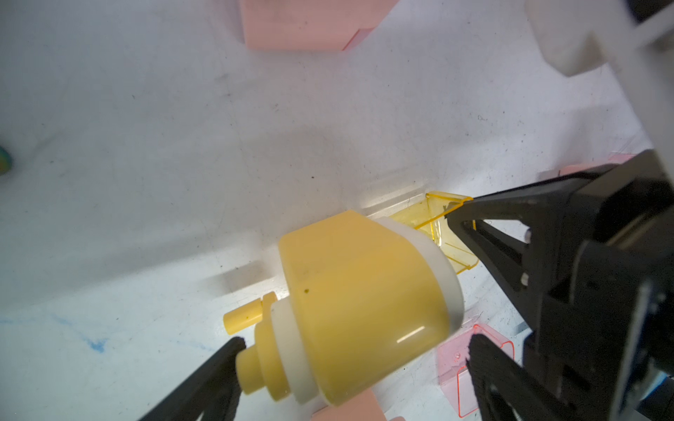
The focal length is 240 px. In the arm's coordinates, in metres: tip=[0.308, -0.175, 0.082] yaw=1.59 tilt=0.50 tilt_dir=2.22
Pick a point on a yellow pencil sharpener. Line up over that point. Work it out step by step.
Yellow pencil sharpener: pixel (364, 291)
Spot straight below the gripper: (345, 344)
Error right in the image: about 0.002 m
Error up in the image: about 0.026 m
Image right, in the arm's axes = (cos(yaw), sin(yaw)) = (cos(1.59), sin(1.59)) = (-0.019, 1.000)
Image up, in the arm's axes = (-sin(yaw), cos(yaw)) = (-1.000, -0.019)
Move = error right * image right + error up * image up = 0.002 * (-0.019, 1.000) + 0.026 * (-1.000, -0.019) = (-0.026, 0.002) m
Goal = tip + move = (0.308, -0.175) + (-0.026, 0.002) = (0.282, -0.173) m
Distance to move = sqrt((-0.026)^2 + 0.002^2) = 0.026 m
Lined up already (within 0.02 m)? 0.026 >= 0.02, so no
